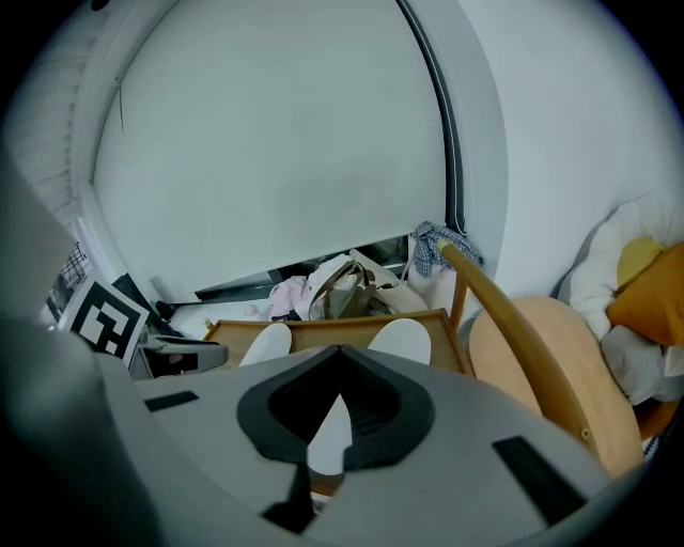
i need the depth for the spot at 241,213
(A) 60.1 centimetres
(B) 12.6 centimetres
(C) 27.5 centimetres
A
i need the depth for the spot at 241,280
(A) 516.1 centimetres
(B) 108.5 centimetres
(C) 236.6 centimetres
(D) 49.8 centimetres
B
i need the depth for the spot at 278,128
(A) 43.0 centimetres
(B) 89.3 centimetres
A
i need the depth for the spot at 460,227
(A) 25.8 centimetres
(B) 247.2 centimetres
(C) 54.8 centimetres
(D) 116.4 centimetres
C
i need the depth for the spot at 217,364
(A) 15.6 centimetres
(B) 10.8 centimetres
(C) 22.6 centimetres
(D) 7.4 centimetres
A
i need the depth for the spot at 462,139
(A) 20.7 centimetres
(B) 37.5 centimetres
B
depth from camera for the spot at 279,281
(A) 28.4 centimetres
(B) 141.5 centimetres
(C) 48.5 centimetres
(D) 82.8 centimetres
D
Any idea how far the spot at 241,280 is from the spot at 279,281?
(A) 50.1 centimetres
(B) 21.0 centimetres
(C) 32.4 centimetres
A
